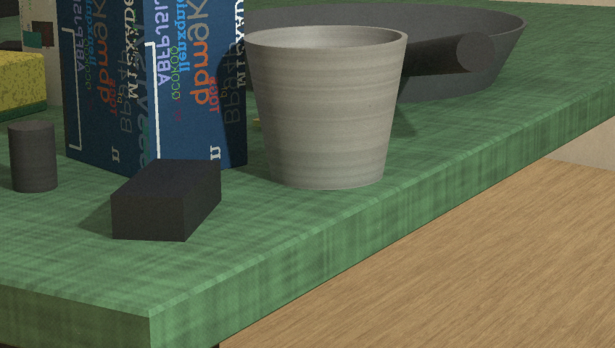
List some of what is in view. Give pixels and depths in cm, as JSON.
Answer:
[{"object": "block", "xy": [166, 200], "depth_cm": 55.5}]

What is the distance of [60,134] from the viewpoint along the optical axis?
77.9 cm

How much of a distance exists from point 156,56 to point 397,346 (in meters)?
2.267

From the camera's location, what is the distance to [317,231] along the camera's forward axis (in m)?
0.577

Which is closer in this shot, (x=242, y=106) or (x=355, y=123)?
(x=355, y=123)

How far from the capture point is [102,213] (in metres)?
0.605

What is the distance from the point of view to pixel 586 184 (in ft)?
13.770

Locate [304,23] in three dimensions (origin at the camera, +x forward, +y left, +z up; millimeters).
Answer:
(1038, 2, 127)

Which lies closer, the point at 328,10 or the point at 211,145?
the point at 211,145

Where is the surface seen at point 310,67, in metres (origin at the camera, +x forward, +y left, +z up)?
(0.615, -0.001, 0.053)

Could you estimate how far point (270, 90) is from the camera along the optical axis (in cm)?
63.2

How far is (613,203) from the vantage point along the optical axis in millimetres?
3969

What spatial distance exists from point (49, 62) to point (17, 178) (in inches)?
9.28

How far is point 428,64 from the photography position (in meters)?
0.724

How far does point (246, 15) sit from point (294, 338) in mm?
1968

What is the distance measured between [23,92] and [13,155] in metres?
0.198

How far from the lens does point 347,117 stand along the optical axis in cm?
62.6

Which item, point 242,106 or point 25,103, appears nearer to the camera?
point 242,106
